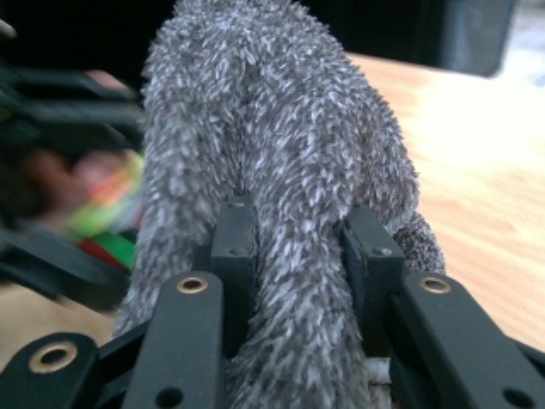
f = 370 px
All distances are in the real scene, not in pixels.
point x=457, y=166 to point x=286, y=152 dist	301 mm
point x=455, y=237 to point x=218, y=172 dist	237 mm
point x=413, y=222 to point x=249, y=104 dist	69 mm
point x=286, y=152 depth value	94 mm
